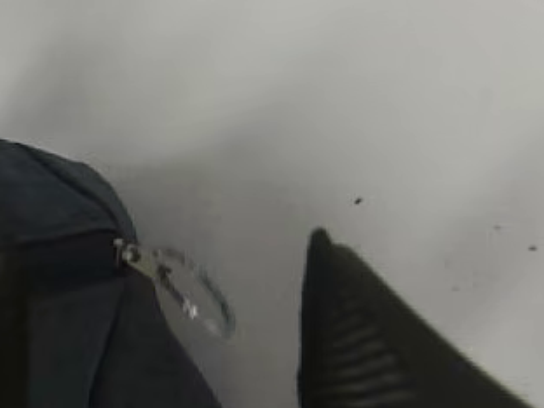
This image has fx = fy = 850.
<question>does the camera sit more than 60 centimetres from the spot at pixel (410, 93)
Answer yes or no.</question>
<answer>No</answer>
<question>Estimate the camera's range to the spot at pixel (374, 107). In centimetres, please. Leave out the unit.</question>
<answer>29</answer>
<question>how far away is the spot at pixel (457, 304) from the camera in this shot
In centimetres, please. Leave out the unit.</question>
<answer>27</answer>
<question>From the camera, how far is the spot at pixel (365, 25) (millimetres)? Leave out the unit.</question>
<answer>299</answer>
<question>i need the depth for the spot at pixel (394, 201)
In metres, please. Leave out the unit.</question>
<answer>0.28</answer>
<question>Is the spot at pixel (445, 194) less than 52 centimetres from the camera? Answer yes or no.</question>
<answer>Yes</answer>
